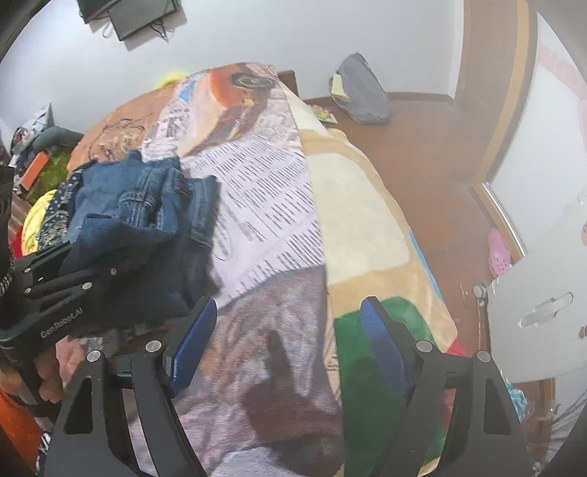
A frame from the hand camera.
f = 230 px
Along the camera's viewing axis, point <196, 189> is 0.258 m out.
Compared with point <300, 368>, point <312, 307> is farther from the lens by 0.024 m.
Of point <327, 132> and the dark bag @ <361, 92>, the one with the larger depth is the dark bag @ <361, 92>.
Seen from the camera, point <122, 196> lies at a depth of 0.193 m.
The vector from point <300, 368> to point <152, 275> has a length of 0.135 m.
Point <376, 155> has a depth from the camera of 1.016 m.
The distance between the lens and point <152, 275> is 0.157 m.
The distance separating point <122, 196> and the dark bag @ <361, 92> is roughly 1.324 m.
